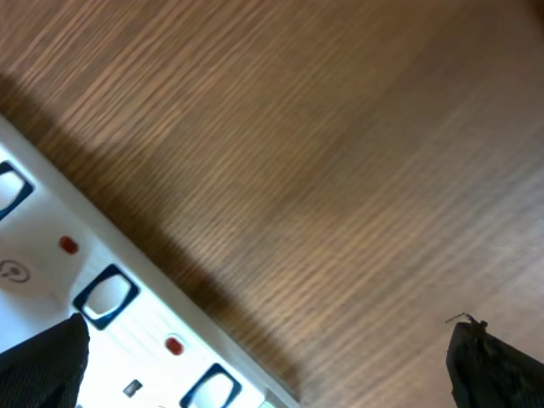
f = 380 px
Camera-to-pixel x=62, y=180 range?
(A) 23.7 cm
(B) 15.0 cm
-> B
Work out how far pixel x=424, y=348 is from pixel x=403, y=211.
(A) 5.9 cm
(B) 2.7 cm
(C) 13.0 cm
(D) 1.2 cm
-> A
What's the range from the camera to pixel x=424, y=348?
(A) 15.7 cm
(B) 9.7 cm
-> A
Tell me how far into the scene pixel x=403, y=211 sits, measured from the camera.
(A) 15.0 cm
(B) 9.9 cm
-> A
How far off is pixel x=85, y=267 from whoever took this picture?
(A) 7.4 cm
(B) 47.8 cm
(C) 25.6 cm
(D) 13.8 cm
-> D
Give me the range from the camera to pixel x=110, y=387.
(A) 8.1 cm
(B) 14.0 cm
(C) 41.1 cm
(D) 24.0 cm
-> B
Distance, pixel x=32, y=116 to pixel x=85, y=267?
(A) 22.0 cm
(B) 12.3 cm
(C) 6.9 cm
(D) 3.9 cm
-> C
please estimate depth for pixel x=249, y=239
(A) 15.5 cm
(B) 52.3 cm
(C) 28.5 cm
-> A
